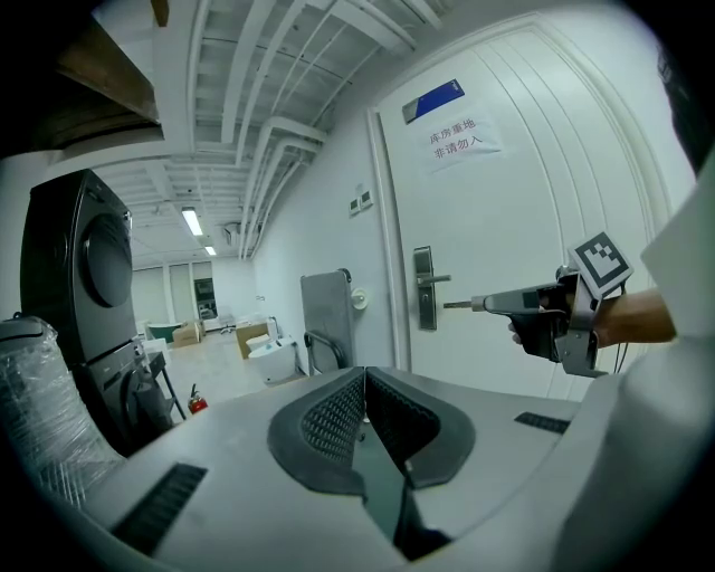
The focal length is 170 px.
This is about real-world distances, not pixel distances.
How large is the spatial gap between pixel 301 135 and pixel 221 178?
4.682 ft

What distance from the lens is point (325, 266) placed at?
1.316 m

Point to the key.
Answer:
(457, 305)

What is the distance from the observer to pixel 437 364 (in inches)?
25.15

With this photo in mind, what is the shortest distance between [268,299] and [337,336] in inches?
120.97

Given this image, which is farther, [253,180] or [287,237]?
[287,237]

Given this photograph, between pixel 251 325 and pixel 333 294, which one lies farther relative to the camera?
pixel 251 325

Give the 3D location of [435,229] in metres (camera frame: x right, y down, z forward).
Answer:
(0.279, -0.212, 0.590)

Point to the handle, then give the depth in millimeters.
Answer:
(434, 279), 582 millimeters

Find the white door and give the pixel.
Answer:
[525,202]

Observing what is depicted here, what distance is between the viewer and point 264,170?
139.6 cm

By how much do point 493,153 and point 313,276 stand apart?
1.094 meters

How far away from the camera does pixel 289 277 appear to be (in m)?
2.014

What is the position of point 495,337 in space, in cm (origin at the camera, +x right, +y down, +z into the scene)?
(45.0, 17.6, 46.5)

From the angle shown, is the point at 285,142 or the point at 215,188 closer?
the point at 285,142

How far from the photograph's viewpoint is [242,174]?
66.19 inches

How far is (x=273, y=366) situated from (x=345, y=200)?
87.37 inches

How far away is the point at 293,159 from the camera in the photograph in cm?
137.8

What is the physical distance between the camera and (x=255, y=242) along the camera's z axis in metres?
3.561

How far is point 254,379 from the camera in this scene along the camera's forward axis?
6.887 feet
